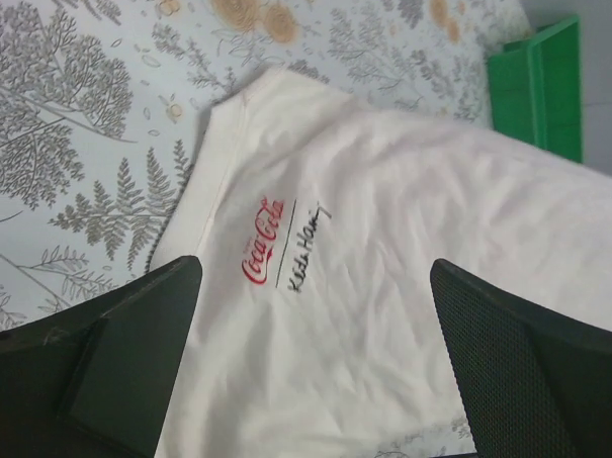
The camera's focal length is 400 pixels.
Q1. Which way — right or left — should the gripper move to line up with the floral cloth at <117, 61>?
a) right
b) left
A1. b

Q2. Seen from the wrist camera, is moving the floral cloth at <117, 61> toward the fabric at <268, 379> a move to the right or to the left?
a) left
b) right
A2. b

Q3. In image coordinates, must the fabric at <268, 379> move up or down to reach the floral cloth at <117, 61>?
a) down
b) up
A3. b

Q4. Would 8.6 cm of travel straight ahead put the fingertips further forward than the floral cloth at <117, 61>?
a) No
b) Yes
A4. a

